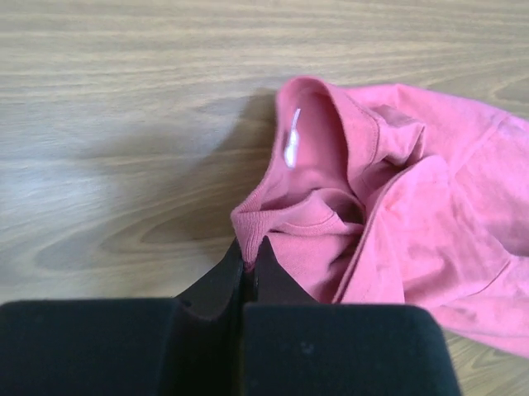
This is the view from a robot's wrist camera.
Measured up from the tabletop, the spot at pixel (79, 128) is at 0.000 m.
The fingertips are 0.075 m off the tabletop.
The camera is 0.212 m above the tabletop.
